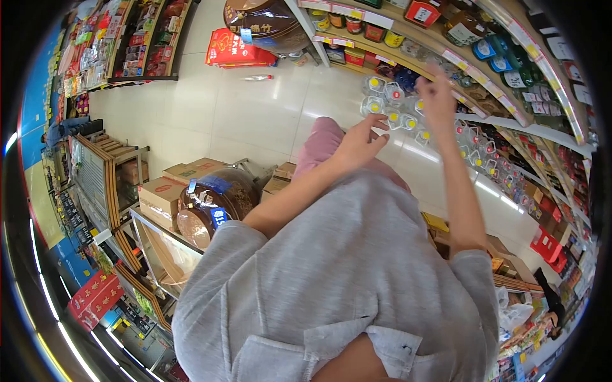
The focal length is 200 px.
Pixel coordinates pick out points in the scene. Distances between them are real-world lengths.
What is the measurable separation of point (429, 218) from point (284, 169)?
1.243 metres

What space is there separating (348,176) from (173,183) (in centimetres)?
129.5

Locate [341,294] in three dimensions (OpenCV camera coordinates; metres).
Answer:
(0.043, 0.113, 0.202)

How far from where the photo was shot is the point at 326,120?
80.5 cm

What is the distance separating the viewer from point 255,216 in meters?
0.381

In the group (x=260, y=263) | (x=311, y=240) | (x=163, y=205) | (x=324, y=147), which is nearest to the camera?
(x=260, y=263)

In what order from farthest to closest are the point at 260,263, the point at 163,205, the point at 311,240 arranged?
the point at 163,205, the point at 311,240, the point at 260,263

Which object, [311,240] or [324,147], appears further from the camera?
[324,147]

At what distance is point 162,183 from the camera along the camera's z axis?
1151 mm

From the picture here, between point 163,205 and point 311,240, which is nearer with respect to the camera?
point 311,240

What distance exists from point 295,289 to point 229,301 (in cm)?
7.5

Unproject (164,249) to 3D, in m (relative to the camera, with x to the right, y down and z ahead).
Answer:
(-1.116, 0.432, 1.245)

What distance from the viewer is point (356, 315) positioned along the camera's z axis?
0.181 metres

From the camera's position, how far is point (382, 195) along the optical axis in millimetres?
395

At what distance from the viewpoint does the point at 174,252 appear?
1259 millimetres

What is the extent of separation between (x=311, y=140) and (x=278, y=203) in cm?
43.0

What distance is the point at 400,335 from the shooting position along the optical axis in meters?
0.132

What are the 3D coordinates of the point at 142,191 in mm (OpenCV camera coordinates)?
(-1119, -28, 1027)

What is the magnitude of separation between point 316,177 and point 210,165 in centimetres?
161.9

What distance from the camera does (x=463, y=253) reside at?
272mm

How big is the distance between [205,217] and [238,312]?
33.94 inches

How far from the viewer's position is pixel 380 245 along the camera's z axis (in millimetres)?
282
